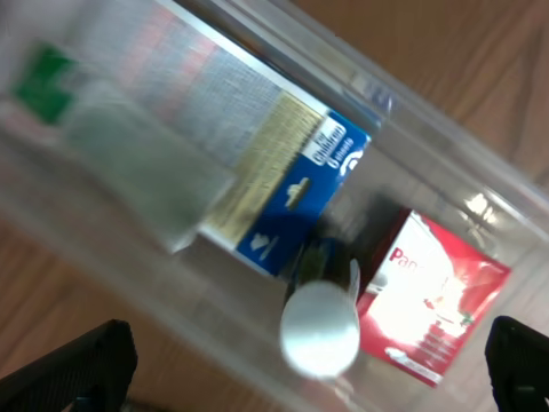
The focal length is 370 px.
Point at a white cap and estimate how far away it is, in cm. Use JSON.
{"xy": [319, 321], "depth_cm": 13.5}
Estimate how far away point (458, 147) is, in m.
0.241
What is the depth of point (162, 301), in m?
0.254
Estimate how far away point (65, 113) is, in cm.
18.2
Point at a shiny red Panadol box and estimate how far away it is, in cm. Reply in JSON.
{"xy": [431, 292], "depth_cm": 21.4}
